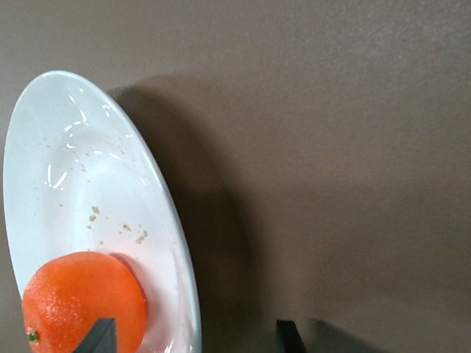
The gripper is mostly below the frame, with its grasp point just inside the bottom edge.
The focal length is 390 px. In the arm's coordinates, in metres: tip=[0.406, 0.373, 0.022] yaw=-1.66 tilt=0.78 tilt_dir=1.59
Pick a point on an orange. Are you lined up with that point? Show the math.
Orange: pixel (79, 287)
Spot straight below the gripper: (197, 337)
Error right in the image ~ -0.081 m
Error up in the image ~ 0.003 m
Image right, in the arm's axes = (cos(yaw), sin(yaw)) = (cos(-1.66), sin(-1.66)) = (-0.089, -0.996)
Image up, in the arm's axes = (-sin(yaw), cos(yaw)) = (0.996, -0.089)
Move = error right * image right + error up * image up = -0.081 * (-0.089, -0.996) + 0.003 * (0.996, -0.089) = (0.010, 0.080) m
Goal = tip + move = (0.406, 0.373) + (0.010, 0.080) = (0.416, 0.453) m
Length of the move = sqrt(0.010**2 + 0.080**2) = 0.081 m
Lined up (within 0.02 m)? 0.081 >= 0.02, so no
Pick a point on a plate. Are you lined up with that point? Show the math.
Plate: pixel (86, 190)
Spot straight below the gripper: (197, 337)
Error right in the image ~ -0.139 m
Error up in the image ~ 0.045 m
Image right, in the arm's axes = (cos(yaw), sin(yaw)) = (cos(-1.66), sin(-1.66)) = (-0.089, -0.996)
Image up, in the arm's axes = (-sin(yaw), cos(yaw)) = (0.996, -0.089)
Move = error right * image right + error up * image up = -0.139 * (-0.089, -0.996) + 0.045 * (0.996, -0.089) = (0.057, 0.134) m
Goal = tip + move = (0.406, 0.373) + (0.057, 0.134) = (0.463, 0.507) m
Length of the move = sqrt(0.057**2 + 0.134**2) = 0.146 m
Lined up (within 0.02 m)? 0.146 >= 0.02, so no
